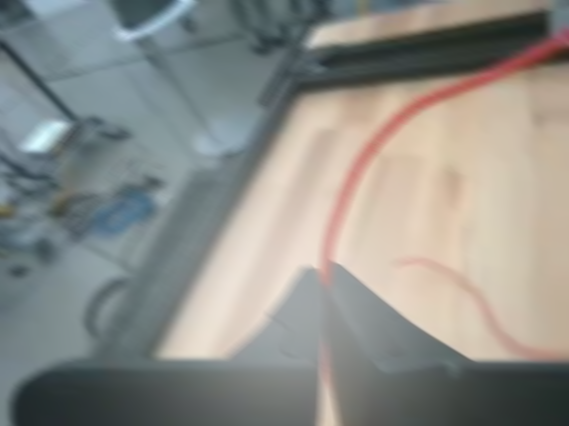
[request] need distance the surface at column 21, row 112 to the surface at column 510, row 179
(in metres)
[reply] Best guess: 3.81 meters.
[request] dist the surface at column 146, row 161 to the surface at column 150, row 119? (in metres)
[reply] Somewhere around 0.45 meters.
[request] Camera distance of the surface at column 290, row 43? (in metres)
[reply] Approximately 2.36 meters.
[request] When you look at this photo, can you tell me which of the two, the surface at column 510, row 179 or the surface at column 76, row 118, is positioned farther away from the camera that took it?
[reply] The surface at column 76, row 118 is further.
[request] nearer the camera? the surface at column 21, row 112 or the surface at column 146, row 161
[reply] It's the surface at column 146, row 161.
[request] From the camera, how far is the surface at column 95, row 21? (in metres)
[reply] Depth: 4.11 meters.
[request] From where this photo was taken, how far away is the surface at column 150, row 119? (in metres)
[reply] I'd estimate 2.47 meters.
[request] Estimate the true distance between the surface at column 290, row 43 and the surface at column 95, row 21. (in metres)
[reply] About 2.89 meters apart.
